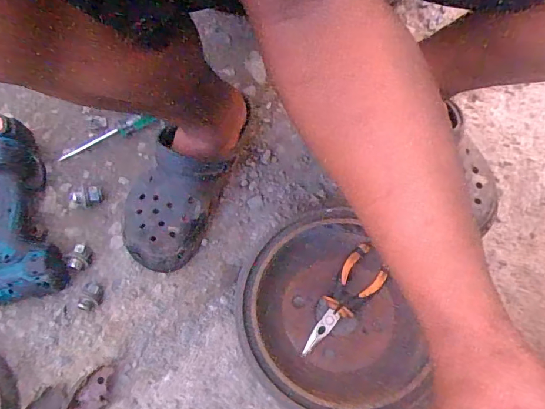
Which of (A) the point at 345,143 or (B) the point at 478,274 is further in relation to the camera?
(A) the point at 345,143

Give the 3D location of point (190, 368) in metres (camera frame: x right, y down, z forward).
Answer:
(-0.099, 0.198, 0.484)

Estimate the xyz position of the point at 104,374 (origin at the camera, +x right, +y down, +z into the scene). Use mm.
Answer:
(-197, 199, 462)

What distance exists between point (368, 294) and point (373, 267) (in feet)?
0.111

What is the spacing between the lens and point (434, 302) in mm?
220

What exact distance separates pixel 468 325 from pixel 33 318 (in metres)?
0.507

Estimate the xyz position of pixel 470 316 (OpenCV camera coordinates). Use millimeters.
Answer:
(95, 54, 207)

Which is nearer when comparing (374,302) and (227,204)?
(374,302)

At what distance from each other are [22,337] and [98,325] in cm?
9.9

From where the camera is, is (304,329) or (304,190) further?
(304,190)

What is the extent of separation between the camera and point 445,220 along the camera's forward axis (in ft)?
0.763

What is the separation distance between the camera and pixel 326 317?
1.650ft

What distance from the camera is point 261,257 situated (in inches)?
19.06

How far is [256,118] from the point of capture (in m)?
0.619

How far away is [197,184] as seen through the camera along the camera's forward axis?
51.9cm

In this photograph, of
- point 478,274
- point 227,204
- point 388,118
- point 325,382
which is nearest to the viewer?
point 478,274

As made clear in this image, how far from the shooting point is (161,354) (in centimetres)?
49.2

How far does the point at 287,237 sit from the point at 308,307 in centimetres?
9.0

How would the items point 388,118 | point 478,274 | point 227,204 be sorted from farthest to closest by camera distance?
point 227,204, point 388,118, point 478,274

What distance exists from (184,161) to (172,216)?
0.072 metres

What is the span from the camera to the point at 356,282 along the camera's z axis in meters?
0.517

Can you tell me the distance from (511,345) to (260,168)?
43.7cm

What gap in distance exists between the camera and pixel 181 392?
47.2 cm
